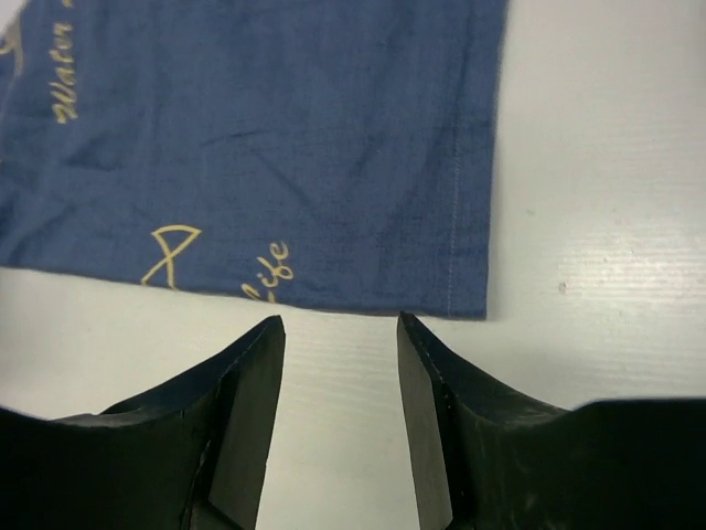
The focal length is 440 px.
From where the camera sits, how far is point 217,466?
0.263ft

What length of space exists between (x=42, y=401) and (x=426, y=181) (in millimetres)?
390

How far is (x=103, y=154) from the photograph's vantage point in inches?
15.34

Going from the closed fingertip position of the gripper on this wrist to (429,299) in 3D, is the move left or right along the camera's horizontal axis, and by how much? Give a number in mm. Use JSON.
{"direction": "right", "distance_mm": 49}

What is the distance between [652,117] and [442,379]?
0.717 feet

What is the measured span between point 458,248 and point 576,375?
0.091 meters

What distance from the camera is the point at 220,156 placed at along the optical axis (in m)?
0.332

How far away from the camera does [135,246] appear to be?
361 millimetres

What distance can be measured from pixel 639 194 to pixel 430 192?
0.359 ft

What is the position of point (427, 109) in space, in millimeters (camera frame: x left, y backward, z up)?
(-45, -271, 99)

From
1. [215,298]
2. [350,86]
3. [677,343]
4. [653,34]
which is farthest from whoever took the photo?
[215,298]

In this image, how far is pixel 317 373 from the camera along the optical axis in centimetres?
28.3

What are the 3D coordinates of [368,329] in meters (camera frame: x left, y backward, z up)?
(-0.009, -0.273, -0.038)

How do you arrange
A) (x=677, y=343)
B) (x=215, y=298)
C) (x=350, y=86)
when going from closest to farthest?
(x=677, y=343) < (x=350, y=86) < (x=215, y=298)

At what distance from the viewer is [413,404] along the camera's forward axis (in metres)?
0.113

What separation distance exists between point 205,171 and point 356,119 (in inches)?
5.05

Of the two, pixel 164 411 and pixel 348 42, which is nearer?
pixel 164 411

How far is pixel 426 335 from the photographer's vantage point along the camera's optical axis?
12.1cm

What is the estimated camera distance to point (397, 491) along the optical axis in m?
0.253

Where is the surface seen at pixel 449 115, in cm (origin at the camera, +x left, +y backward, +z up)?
(-5.8, -26.6, 9.3)

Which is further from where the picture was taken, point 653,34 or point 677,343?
point 653,34

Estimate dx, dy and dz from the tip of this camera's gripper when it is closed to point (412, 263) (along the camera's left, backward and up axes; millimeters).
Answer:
(-39, -113, 22)

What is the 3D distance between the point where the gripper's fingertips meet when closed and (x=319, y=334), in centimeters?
14.0

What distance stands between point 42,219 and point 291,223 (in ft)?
0.931

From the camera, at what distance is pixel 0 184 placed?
1.490 feet

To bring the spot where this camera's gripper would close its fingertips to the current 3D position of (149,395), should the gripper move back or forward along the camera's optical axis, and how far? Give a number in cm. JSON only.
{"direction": "back", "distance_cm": 6.6}

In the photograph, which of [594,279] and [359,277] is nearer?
[594,279]
